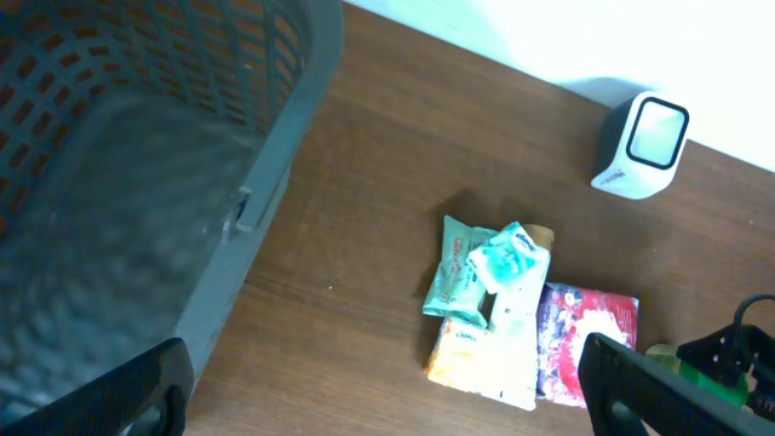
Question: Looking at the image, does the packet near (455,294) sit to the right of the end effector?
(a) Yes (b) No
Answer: (a) Yes

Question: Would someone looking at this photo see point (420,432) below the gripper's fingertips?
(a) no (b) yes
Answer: (b) yes

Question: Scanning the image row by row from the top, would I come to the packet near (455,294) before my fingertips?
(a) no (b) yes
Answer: (b) yes

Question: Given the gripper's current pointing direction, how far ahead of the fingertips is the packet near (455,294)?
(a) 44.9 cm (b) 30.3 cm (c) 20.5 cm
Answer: (b) 30.3 cm

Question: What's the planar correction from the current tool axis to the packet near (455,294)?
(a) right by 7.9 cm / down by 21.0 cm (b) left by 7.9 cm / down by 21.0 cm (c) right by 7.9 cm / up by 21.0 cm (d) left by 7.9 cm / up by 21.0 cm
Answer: (a) right by 7.9 cm / down by 21.0 cm

